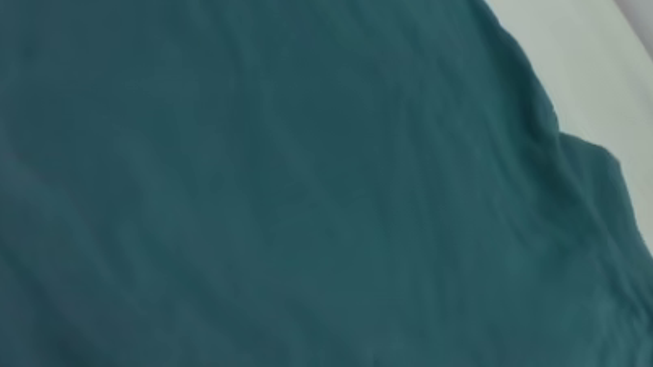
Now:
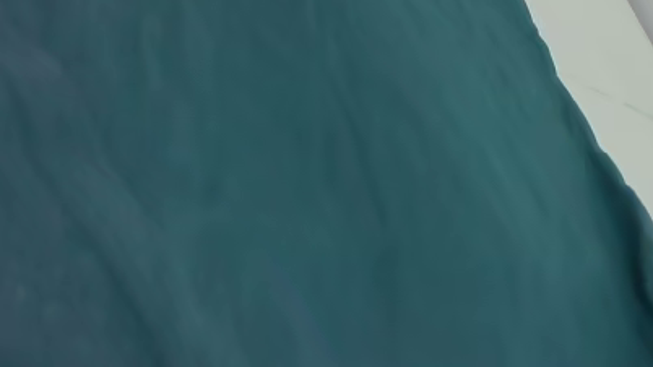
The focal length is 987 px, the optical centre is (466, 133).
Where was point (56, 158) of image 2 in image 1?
out of view
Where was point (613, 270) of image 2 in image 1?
[496, 105]
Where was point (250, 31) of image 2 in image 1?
out of view
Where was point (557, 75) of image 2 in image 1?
out of view
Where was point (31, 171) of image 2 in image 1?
out of view
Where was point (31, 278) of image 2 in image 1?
out of view
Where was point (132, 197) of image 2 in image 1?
out of view
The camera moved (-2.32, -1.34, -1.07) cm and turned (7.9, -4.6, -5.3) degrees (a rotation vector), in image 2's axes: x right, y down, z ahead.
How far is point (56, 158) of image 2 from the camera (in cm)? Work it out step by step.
Match in image 1: out of view, so can't triangulate
Depth by eye ≈ 27.6 cm
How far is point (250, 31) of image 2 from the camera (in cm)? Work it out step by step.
Match in image 1: out of view, so can't triangulate
Depth by eye ≈ 39.9 cm
